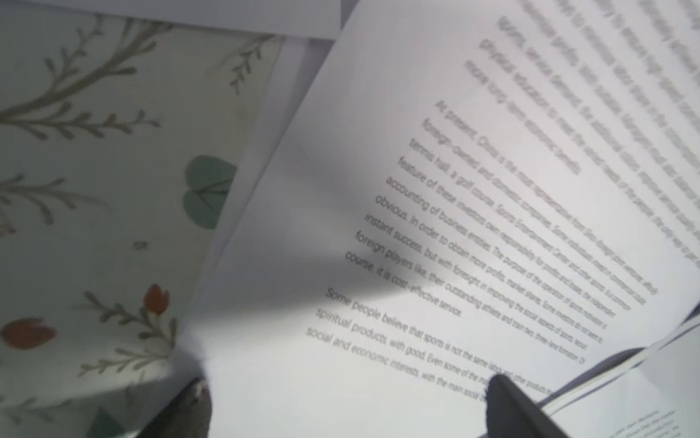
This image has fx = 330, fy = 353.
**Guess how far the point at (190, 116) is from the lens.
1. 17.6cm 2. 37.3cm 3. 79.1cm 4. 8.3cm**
4

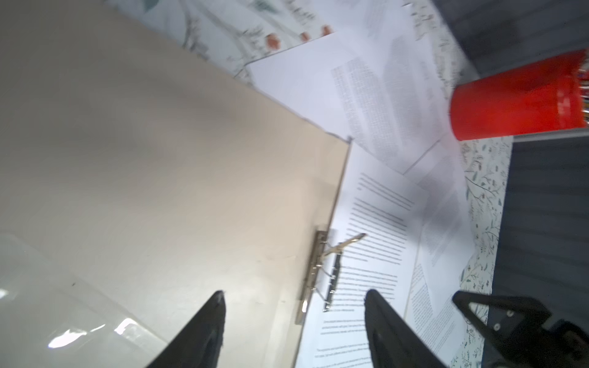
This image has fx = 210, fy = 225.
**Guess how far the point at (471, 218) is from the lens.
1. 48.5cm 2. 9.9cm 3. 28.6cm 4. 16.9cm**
1

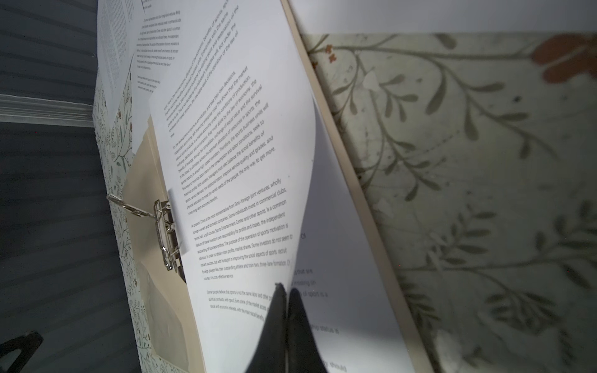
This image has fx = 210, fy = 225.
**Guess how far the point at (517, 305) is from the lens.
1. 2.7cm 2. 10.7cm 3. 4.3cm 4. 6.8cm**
4

